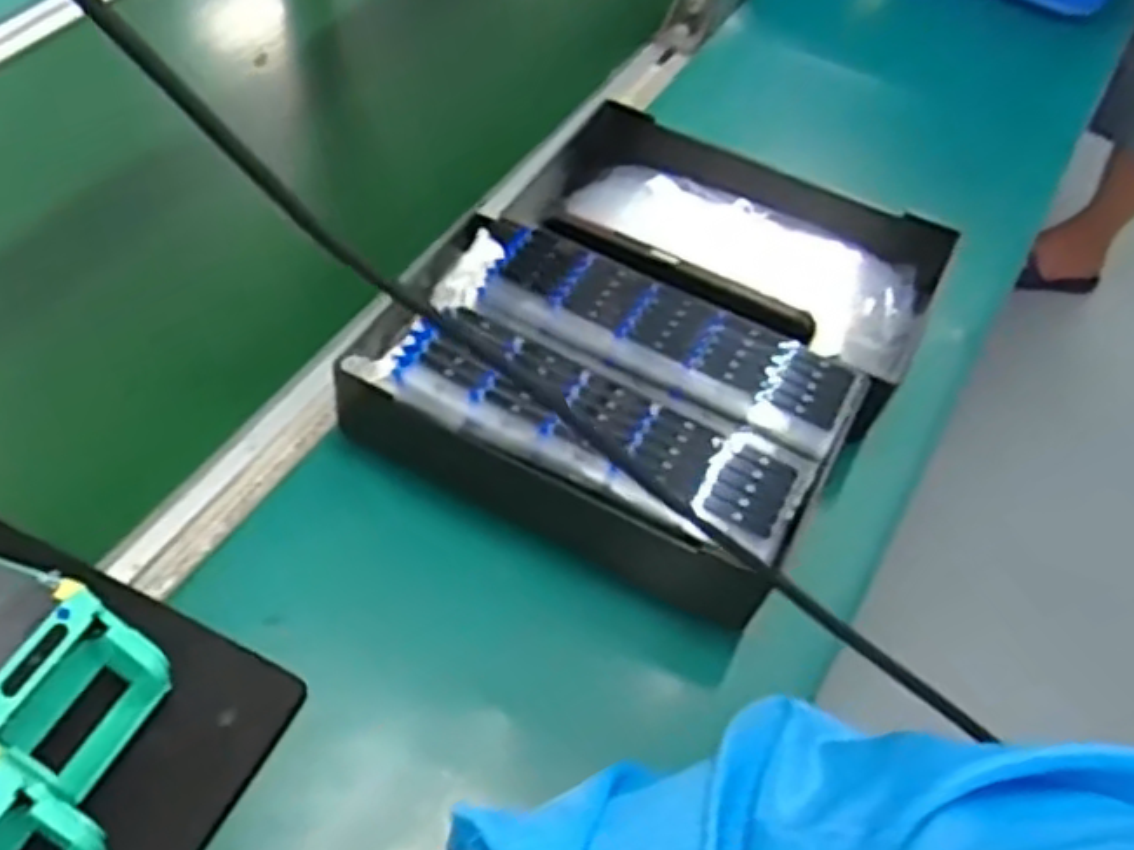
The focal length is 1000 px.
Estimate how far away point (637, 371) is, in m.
0.55
